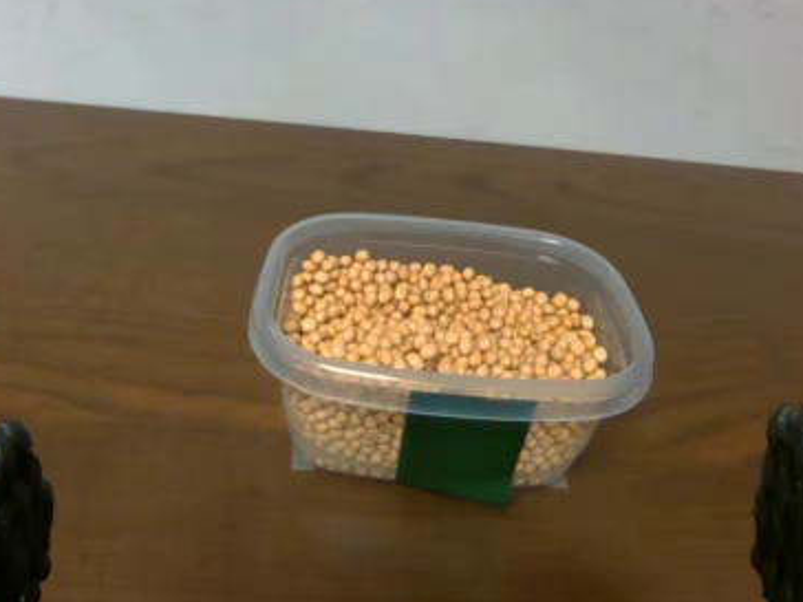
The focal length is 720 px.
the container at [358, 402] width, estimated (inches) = 6
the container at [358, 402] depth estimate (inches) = 10
